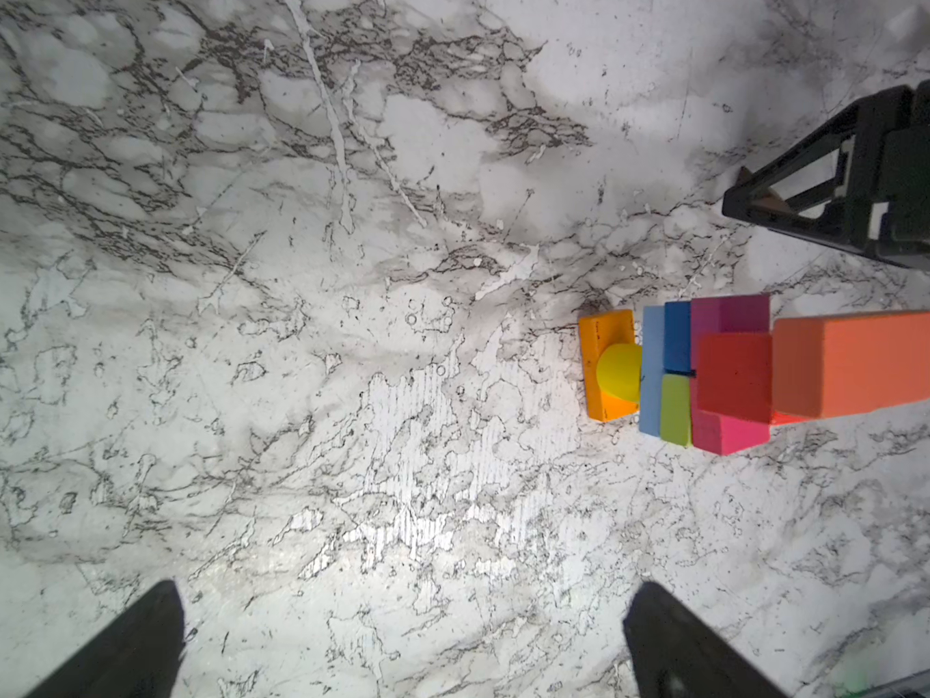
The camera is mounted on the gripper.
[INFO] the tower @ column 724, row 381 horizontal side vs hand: right
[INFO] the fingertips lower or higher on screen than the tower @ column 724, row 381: lower
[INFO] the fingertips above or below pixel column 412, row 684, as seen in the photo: above
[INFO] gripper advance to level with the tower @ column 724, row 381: 88 millimetres
